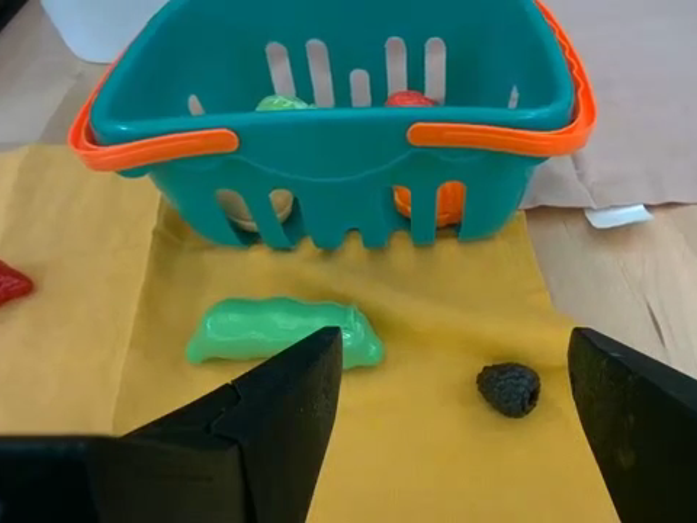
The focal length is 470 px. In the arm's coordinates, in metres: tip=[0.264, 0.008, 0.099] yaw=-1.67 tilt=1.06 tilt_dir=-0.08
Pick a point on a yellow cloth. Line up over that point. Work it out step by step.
Yellow cloth: pixel (431, 462)
Spot straight below the gripper: (449, 485)
Gap right in the image ≈ -0.007 m
Gap up in the image ≈ 0.008 m
Image right, in the arm's axes = (cos(yaw), sin(yaw)) = (cos(-1.67), sin(-1.67)) = (-0.099, -0.995)
Image up, in the arm's axes = (-sin(yaw), cos(yaw)) = (0.995, -0.099)
Move = gap right * image right + gap up * image up = -0.007 * (-0.099, -0.995) + 0.008 * (0.995, -0.099) = (0.009, 0.006) m
Target = tip + move = (0.264, 0.008) + (0.009, 0.006) = (0.273, 0.014) m
Length of the move = sqrt(0.009^2 + 0.006^2) = 0.011 m
Already lined up (within 0.02 m)? 0.011 < 0.02, so yes
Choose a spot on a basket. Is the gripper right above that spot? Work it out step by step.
Basket: pixel (339, 153)
Spot straight below the gripper: (449, 485)
Gap right in the image ≈ -0.042 m
Gap up in the image ≈ 0.098 m
Image right, in the arm's axes = (cos(yaw), sin(yaw)) = (cos(-1.67), sin(-1.67)) = (-0.099, -0.995)
Image up, in the arm's axes = (-sin(yaw), cos(yaw)) = (0.995, -0.099)
Move = gap right * image right + gap up * image up = -0.042 * (-0.099, -0.995) + 0.098 * (0.995, -0.099) = (0.102, 0.032) m
Target = tip + move = (0.264, 0.008) + (0.102, 0.032) = (0.366, 0.040) m
Length of the move = sqrt(0.102^2 + 0.032^2) = 0.107 m
Lined up (within 0.02 m)? 0.107 >= 0.02, so no
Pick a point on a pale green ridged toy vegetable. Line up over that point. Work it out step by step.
Pale green ridged toy vegetable: pixel (247, 327)
Spot straight below the gripper: (449, 485)
Gap right in the image ≈ -0.090 m
Gap up in the image ≈ 0.060 m
Image right, in the arm's axes = (cos(yaw), sin(yaw)) = (cos(-1.67), sin(-1.67)) = (-0.099, -0.995)
Image up, in the arm's axes = (-sin(yaw), cos(yaw)) = (0.995, -0.099)
Move = gap right * image right + gap up * image up = -0.090 * (-0.099, -0.995) + 0.060 * (0.995, -0.099) = (0.069, 0.084) m
Target = tip + move = (0.264, 0.008) + (0.069, 0.084) = (0.333, 0.092) m
Length of the move = sqrt(0.069^2 + 0.084^2) = 0.109 m
Already lined up (within 0.02 m)? 0.109 >= 0.02, so no
